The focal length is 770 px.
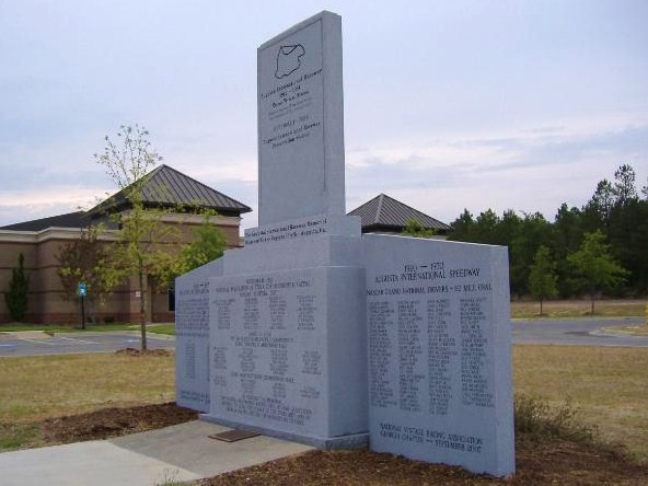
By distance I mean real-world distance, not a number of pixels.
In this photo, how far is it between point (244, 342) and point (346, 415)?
6.18 ft

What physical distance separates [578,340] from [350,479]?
765 inches

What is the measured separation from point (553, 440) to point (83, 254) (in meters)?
42.6

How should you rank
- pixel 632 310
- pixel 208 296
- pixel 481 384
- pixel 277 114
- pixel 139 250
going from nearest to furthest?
pixel 481 384 → pixel 277 114 → pixel 208 296 → pixel 139 250 → pixel 632 310

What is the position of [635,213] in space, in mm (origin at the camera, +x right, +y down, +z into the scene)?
(30084, -2803, 73828)

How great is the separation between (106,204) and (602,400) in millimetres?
23698

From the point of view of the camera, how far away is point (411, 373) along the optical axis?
717 cm

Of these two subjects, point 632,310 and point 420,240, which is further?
point 632,310

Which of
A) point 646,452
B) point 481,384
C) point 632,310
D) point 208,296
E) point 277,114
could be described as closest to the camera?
point 481,384

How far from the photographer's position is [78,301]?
5038 centimetres

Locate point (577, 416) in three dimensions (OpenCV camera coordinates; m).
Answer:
(3.31, 2.26, 9.97)

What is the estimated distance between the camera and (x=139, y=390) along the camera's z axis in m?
14.6

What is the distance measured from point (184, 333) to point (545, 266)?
1775 inches

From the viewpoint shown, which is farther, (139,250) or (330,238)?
(139,250)

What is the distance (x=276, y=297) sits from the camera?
28.3ft

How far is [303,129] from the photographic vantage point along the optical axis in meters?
8.72

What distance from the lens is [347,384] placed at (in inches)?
307

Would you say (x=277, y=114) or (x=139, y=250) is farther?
(x=139, y=250)

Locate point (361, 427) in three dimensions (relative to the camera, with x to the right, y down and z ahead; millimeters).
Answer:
(388, 1894, 7872)

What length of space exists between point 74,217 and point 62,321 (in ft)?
32.8

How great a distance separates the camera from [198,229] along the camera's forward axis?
46.8 metres

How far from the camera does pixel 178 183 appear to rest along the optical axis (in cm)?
5296

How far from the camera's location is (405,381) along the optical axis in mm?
7248
